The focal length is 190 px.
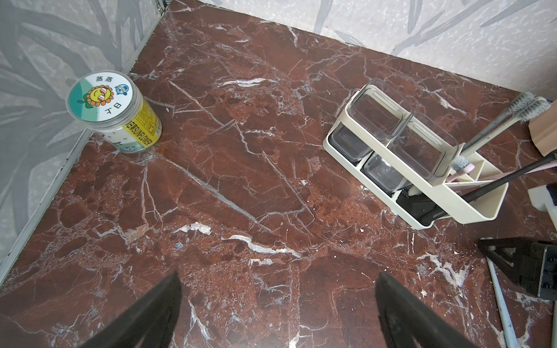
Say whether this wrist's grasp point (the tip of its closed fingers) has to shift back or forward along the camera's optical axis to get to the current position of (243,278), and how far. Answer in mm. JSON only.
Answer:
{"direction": "forward", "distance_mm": 191}

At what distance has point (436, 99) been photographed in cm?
45.4

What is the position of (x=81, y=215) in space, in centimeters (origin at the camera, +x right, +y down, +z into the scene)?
(-28.8, 5.9, 28.7)

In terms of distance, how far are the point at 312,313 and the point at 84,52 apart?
1.837 ft

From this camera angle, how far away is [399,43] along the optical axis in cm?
47.8

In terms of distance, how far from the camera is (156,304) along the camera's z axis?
0.078 m

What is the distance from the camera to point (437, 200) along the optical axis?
10.55 inches

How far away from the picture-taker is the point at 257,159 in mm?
349

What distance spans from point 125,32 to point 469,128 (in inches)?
30.84

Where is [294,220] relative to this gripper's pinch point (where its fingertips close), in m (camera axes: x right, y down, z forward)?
(0.029, 0.023, 0.228)

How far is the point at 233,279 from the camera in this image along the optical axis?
285 millimetres

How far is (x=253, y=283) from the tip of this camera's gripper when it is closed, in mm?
219

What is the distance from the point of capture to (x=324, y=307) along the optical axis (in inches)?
11.31

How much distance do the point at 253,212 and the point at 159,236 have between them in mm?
143

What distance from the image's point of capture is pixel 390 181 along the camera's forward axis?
336 mm

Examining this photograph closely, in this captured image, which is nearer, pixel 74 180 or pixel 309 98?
pixel 74 180

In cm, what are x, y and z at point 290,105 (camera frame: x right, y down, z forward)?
(2.7, -12.9, 39.7)

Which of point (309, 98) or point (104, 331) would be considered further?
point (309, 98)

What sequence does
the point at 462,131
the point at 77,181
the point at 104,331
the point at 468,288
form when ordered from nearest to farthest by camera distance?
1. the point at 104,331
2. the point at 77,181
3. the point at 468,288
4. the point at 462,131

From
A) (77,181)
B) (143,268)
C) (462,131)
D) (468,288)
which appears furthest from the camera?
(462,131)

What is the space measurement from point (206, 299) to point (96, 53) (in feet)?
1.507

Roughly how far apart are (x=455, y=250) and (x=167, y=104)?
0.572 m

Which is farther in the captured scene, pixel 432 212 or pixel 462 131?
pixel 462 131

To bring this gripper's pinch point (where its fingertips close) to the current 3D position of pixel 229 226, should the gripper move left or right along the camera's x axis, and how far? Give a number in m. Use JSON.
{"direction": "left", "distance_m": 0.075}

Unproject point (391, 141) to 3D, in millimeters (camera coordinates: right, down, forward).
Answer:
(163, -42, 279)

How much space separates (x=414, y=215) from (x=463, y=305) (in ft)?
0.483

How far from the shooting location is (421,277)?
31.9 centimetres
